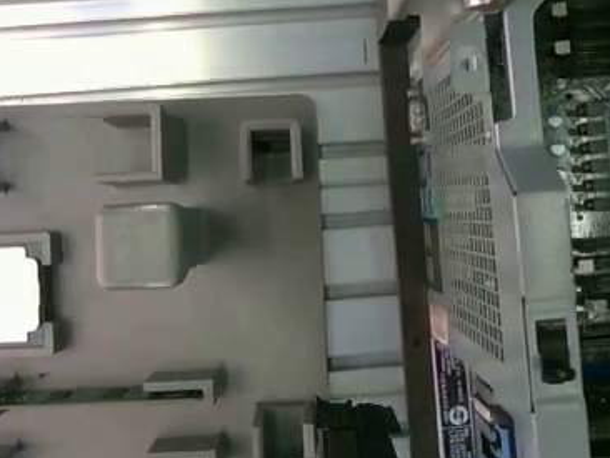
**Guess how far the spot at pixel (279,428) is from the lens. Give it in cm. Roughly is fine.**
~36 centimetres

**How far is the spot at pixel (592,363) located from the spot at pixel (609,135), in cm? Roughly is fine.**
~12 centimetres

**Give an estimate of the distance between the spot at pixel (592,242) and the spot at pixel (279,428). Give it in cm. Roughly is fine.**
~20 centimetres

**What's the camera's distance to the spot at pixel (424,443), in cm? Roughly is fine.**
~36 centimetres

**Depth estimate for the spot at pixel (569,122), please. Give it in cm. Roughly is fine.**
~35 centimetres

